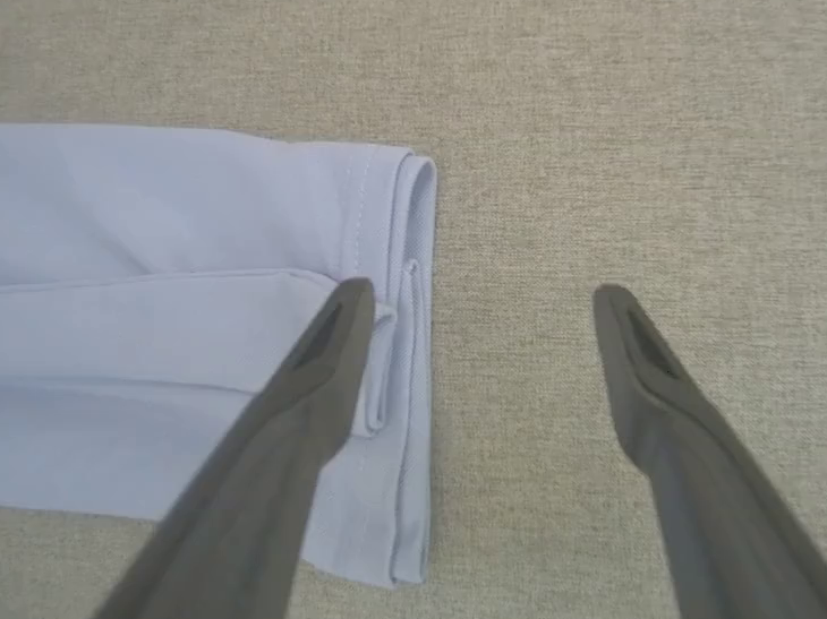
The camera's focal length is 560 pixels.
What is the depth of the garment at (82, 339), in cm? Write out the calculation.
Real size: about 13.2 cm
Endpoints: (75, 511), (91, 125)
Size in pixels = sqrt((91 - 75)^2 + (511 - 125)^2) = 386 px
Depth = focal length * real size / size in pixels = 560 * 13.2 / 386 = 19.2 cm
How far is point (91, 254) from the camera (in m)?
0.189
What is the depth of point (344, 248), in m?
0.176
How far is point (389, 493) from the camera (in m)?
0.168
